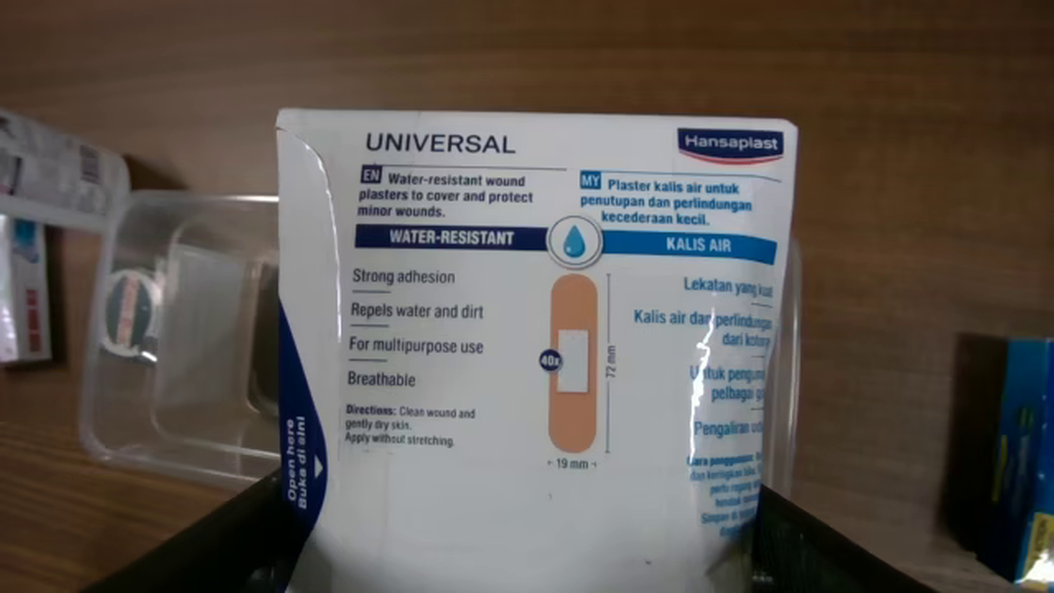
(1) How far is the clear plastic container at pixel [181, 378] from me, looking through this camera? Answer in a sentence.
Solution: It's roughly 0.336 m from the lens.
